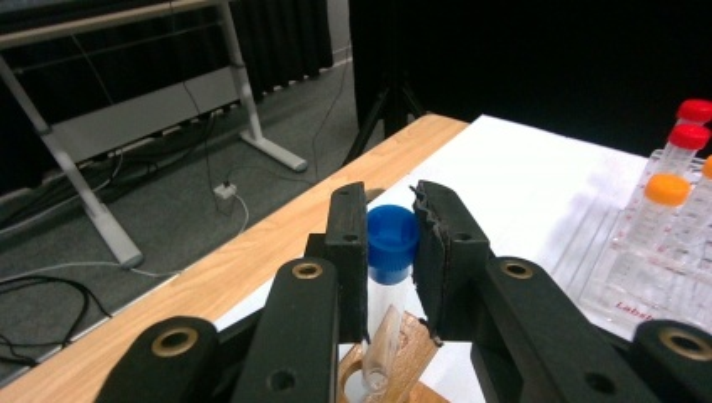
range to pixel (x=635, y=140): 88.9 cm
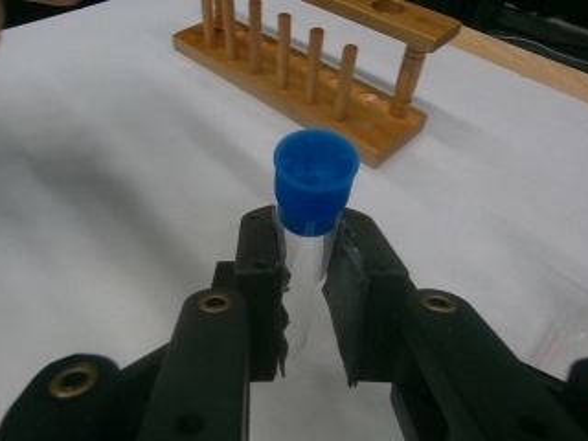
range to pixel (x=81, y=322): 20.4 cm
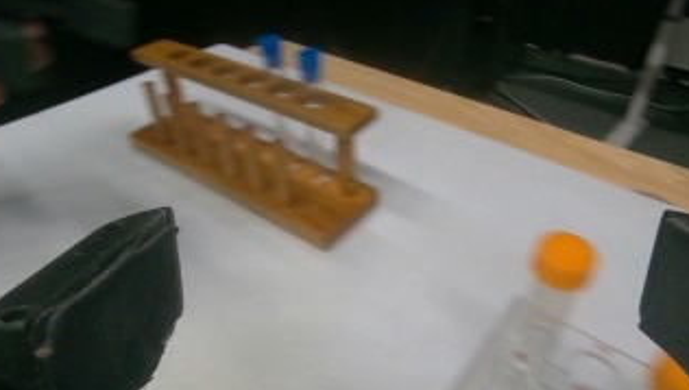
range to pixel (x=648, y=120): 166.3 cm
